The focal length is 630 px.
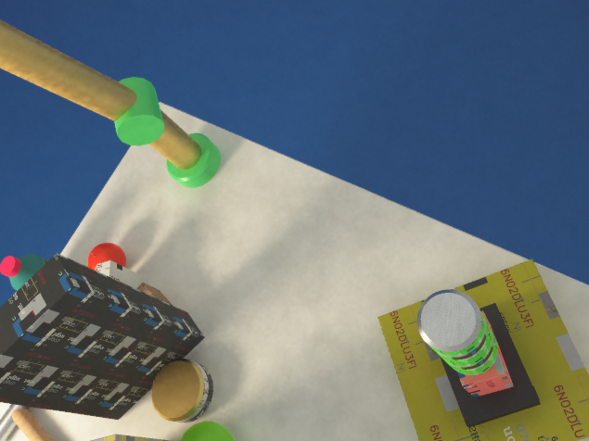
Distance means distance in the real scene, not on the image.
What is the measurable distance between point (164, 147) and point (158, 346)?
29.3 cm

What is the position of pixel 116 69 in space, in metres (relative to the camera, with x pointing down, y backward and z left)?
(-0.532, -2.210, 0.629)

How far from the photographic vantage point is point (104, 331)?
0.77 meters

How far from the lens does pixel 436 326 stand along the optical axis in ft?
1.74

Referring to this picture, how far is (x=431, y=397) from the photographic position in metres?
0.75

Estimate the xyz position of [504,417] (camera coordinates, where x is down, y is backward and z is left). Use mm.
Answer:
(220, -714, -234)

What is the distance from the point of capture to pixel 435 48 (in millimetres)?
1740

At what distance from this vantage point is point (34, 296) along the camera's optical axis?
0.70 metres

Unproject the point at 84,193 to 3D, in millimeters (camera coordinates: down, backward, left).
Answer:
(-90, -2050, 685)

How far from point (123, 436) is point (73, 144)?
1.61 metres

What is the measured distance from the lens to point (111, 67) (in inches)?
87.60

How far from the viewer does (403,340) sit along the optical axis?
2.584 ft

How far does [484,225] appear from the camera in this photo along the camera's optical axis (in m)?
1.51

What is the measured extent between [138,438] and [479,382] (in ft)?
1.33

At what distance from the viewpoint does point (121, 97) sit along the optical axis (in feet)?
2.77
